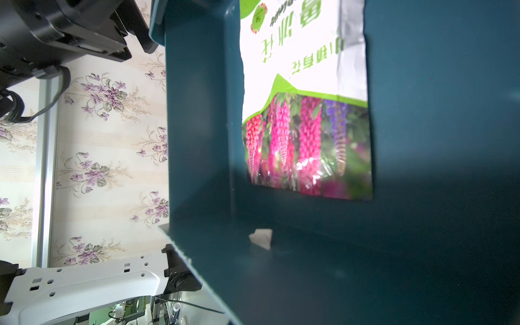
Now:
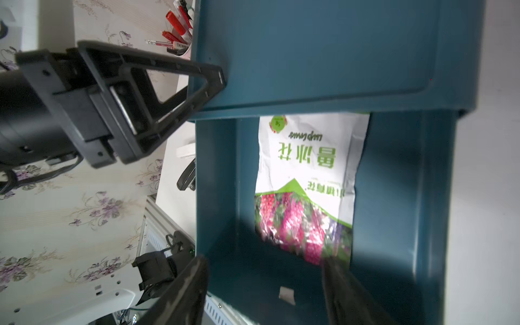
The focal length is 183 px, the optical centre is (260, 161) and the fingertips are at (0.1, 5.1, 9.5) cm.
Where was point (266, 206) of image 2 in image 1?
[252, 134]
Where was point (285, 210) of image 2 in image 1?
[272, 128]
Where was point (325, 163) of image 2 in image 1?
[310, 17]
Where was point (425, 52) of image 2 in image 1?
out of view
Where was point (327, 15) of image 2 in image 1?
out of view
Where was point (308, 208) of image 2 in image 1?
[295, 103]
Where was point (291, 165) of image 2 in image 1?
[274, 58]
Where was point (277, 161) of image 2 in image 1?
[261, 67]
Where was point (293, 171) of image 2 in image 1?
[276, 63]
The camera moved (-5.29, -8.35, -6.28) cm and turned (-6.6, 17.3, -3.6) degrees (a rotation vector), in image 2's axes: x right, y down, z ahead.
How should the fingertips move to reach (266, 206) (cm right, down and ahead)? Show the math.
In image 1: (252, 134)
Lens distortion: small
With the camera's turn undone = (252, 134) rotated by (6.6, -17.3, 3.6) degrees = (196, 107)
Parallax in y = 107 − 206 = -99 px
Pixels from centre = 107 − 161 = -54 px
Depth = (focal length × move down − pixels from centre × move ahead) ÷ parallax = (183 × (-8.35) − (-54) × (-6.28)) ÷ (-99) = (-1528.05 − 339.12) ÷ (-99) = -1867.17 ÷ (-99) = 18.9 cm
Right of the camera ≈ 0.6 cm
Down from the camera ≈ 4.3 cm
From the fingertips = (right, down, depth) − fingertips = (0.6, 4.3, 18.9) − (0.1, 5.1, 9.5) = (0.5, -0.8, 9.4) cm
Between the fingers? no
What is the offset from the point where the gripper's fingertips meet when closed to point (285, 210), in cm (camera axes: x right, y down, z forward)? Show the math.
In image 1: (272, 128)
Lens distortion: small
With the camera's turn undone = (272, 128) rotated by (6.6, -17.3, 3.6) degrees = (218, 103)
Parallax in y = 103 − 210 = -107 px
Pixels from centre = 103 − 161 = -58 px
Depth = (focal length × move down − pixels from centre × move ahead) ÷ parallax = (183 × (-8.35) − (-58) × (-6.28)) ÷ (-107) = (-1528.05 − 364.24) ÷ (-107) = -1892.29 ÷ (-107) = 17.7 cm
Right of the camera ≈ 2.4 cm
Down from the camera ≈ 4.4 cm
From the fingertips = (right, down, depth) − fingertips = (2.4, 4.4, 17.7) − (0.1, 5.1, 9.5) = (2.3, -0.7, 8.2) cm
Between the fingers? no
